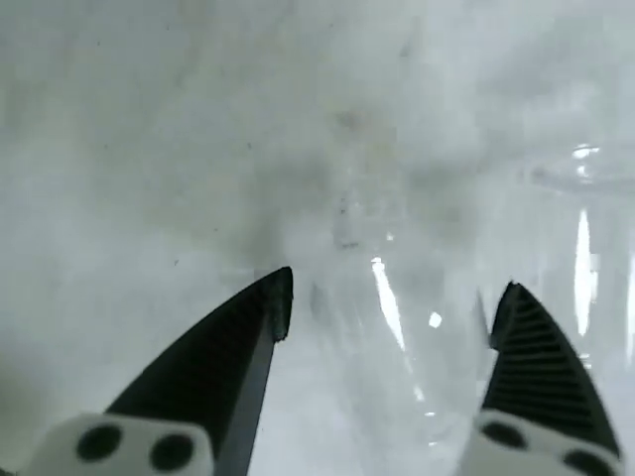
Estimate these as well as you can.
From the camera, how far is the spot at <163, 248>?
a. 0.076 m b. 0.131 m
b

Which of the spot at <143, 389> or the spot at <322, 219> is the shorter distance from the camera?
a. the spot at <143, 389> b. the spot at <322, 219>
a

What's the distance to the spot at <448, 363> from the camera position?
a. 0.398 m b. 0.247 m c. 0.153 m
c

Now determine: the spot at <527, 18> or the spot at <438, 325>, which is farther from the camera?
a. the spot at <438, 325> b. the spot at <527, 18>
a

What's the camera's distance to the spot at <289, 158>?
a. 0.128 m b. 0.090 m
a

